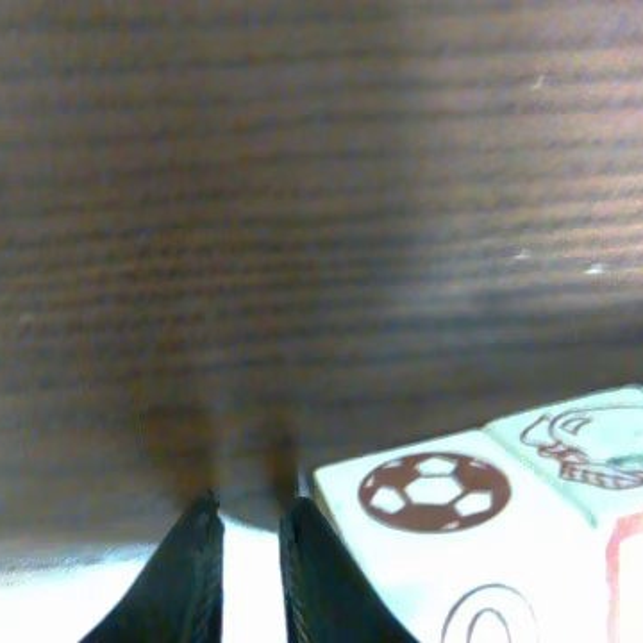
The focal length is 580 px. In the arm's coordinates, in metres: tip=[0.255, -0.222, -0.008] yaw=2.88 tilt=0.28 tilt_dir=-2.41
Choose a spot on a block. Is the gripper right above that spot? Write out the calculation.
Block: pixel (475, 551)
Where the gripper would land: (243, 515)
Error right in the image ≈ 0.027 m
Error up in the image ≈ 0.008 m (measured in the arm's xy plane; from this camera angle, the point appears below the landing spot)
Image right, in the arm's axes = (cos(yaw), sin(yaw)) = (cos(2.88), sin(2.88)) = (-0.966, 0.259)
Image up, in the arm's axes = (-sin(yaw), cos(yaw)) = (-0.259, -0.966)
Move = error right * image right + error up * image up = 0.027 * (-0.966, 0.259) + 0.008 * (-0.259, -0.966) = (-0.028, -0.001) m
Target = tip + move = (0.255, -0.222) + (-0.028, -0.001) = (0.227, -0.223) m
Distance to move = sqrt((-0.028)^2 + (-0.001)^2) = 0.028 m
Lined up (within 0.02 m)? 0.028 >= 0.02, so no
